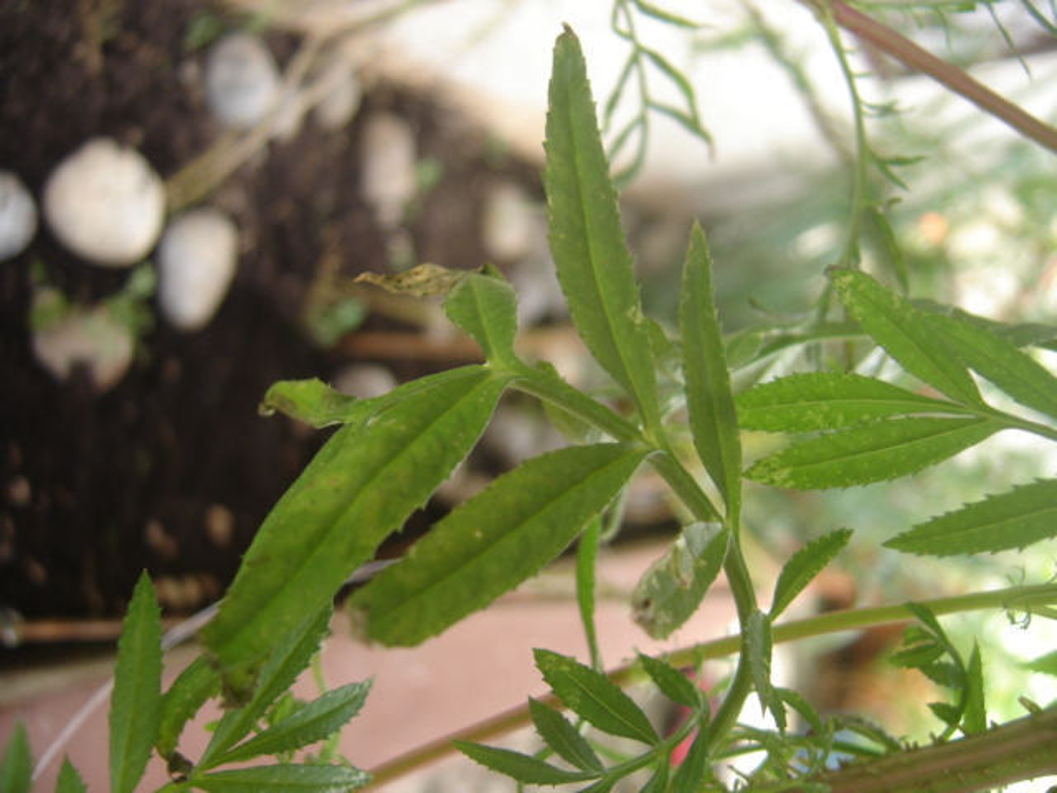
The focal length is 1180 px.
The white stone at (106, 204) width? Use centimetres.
Just about 5 cm.
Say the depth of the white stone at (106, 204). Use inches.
It's roughly 17 in from the lens.
